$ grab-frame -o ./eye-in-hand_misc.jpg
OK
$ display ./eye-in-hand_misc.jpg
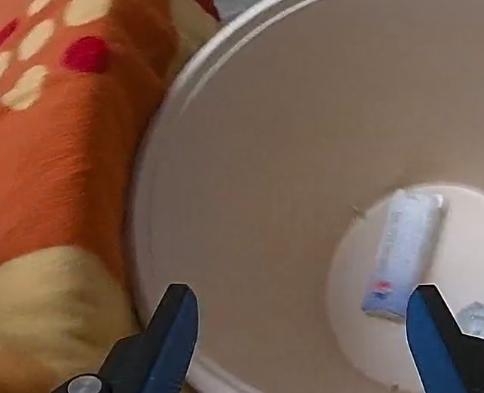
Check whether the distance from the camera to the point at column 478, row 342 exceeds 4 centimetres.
yes
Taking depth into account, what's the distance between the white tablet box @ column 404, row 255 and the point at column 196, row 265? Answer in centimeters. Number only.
21.7
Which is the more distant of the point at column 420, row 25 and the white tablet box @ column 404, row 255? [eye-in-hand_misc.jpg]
white tablet box @ column 404, row 255
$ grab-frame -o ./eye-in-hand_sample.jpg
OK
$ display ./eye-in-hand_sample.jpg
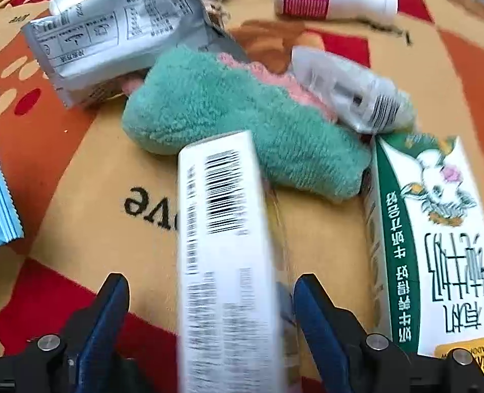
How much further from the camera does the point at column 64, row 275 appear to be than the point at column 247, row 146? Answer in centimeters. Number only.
2.1
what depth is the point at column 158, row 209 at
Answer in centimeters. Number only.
15.5
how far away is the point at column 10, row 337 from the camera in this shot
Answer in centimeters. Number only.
11.9
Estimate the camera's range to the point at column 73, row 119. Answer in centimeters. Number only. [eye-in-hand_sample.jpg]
19.7
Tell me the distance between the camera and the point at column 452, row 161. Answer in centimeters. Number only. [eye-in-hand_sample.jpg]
11.5
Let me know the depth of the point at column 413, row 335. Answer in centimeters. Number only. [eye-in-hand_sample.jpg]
8.4
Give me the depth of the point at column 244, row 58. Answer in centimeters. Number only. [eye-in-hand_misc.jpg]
29.7
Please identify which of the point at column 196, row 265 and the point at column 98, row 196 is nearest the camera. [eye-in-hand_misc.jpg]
point at column 98, row 196
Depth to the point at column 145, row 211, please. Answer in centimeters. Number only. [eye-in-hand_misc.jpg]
25.7
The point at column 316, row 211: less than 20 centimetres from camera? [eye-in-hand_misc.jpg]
no
